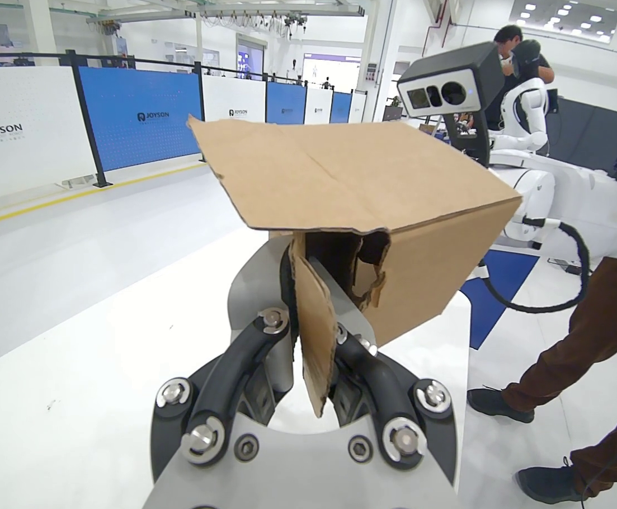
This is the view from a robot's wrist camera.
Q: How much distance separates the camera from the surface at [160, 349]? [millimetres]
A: roughly 391mm
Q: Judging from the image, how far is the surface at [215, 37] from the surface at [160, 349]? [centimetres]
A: roughly 683.0cm
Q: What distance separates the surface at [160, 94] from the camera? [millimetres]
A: roughly 2681mm
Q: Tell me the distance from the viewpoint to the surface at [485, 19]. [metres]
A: roughly 5.335m
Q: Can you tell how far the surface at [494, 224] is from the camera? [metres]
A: roughly 0.105m
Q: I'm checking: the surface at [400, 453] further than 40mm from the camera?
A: yes
